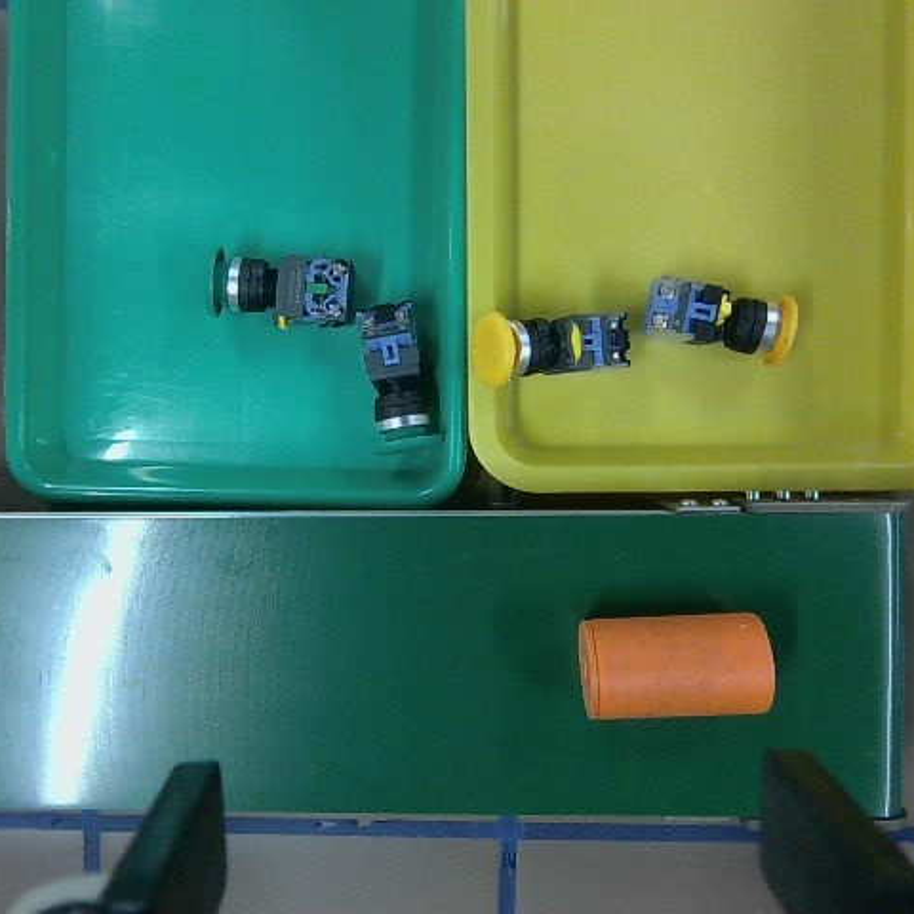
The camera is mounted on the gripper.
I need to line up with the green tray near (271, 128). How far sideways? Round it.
Best guess: 10 cm to the left.
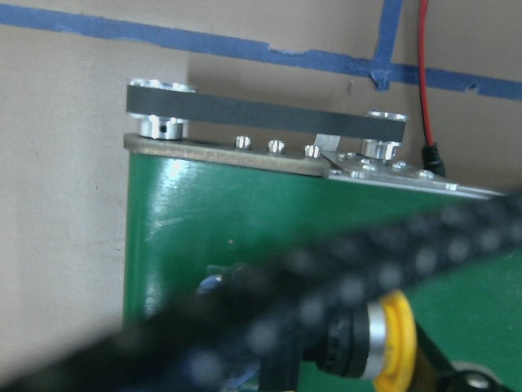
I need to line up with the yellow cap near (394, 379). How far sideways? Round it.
Best guess: 3 cm to the right.
